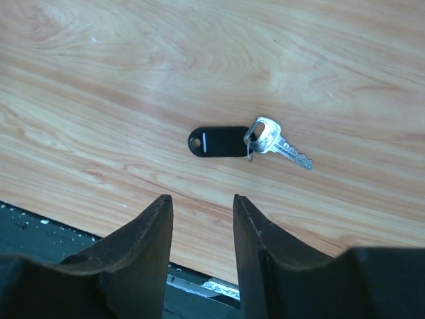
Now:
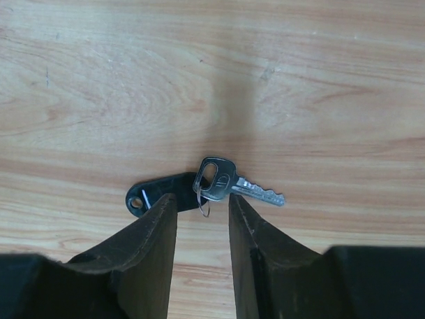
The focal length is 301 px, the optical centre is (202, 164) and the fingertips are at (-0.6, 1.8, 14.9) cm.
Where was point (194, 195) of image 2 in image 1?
[244, 145]
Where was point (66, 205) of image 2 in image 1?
[139, 134]
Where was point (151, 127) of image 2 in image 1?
[223, 84]
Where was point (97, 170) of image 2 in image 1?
[172, 110]
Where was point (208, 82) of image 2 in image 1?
[275, 58]
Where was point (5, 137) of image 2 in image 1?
[111, 70]
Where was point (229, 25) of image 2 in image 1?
[303, 18]
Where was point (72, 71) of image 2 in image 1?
[177, 30]
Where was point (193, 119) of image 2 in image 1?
[257, 85]
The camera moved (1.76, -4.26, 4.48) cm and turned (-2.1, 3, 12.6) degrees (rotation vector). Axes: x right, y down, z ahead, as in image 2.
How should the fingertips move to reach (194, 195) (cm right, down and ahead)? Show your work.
Match in image 1: (244, 145)
Lens distortion: small
With the camera's turn undone = (244, 145) rotated by (2.1, -3, -12.6) degrees = (222, 127)
Parallax in y = 127 - 195 = -68 px
Pixels from centre = 127 - 164 = -37 px
Depth = (focal length * move down - pixels from centre * move ahead) / parallax = (301 * (-4.26) - (-37) * 4.48) / (-68) = (-1282.26 - (-165.76)) / (-68) = -1116.5 / (-68) = 16.4 cm
Right of the camera = (x - centre x) * depth / focal length = (194 - 202) * 16.4 / 301 = -0.4 cm
Down from the camera = (y - centre y) * depth / focal length = (195 - 164) * 16.4 / 301 = 1.7 cm
From the fingertips = (right, down, depth) - fingertips = (-0.4, 1.7, 16.4) - (-0.6, 1.8, 14.9) = (0.2, -0.1, 1.5) cm
Between the fingers? maybe
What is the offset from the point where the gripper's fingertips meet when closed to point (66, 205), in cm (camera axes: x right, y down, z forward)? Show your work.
Match in image 1: (139, 134)
Lens distortion: small
With the camera's turn undone = (139, 134) rotated by (2.1, -3, -12.6) degrees = (116, 139)
Parallax in y = 139 - 205 = -66 px
Pixels from centre = 139 - 164 = -25 px
Depth = (focal length * move down - pixels from centre * move ahead) / parallax = (301 * (-4.26) - (-25) * 4.48) / (-66) = (-1282.26 - (-112)) / (-66) = -1170.26 / (-66) = 17.7 cm
Right of the camera = (x - centre x) * depth / focal length = (66 - 202) * 17.7 / 301 = -8.0 cm
Down from the camera = (y - centre y) * depth / focal length = (205 - 164) * 17.7 / 301 = 2.4 cm
From the fingertips = (right, down, depth) - fingertips = (-8.0, 2.4, 17.7) - (-0.6, 1.8, 14.9) = (-7.4, 0.6, 2.8) cm
Between the fingers? no
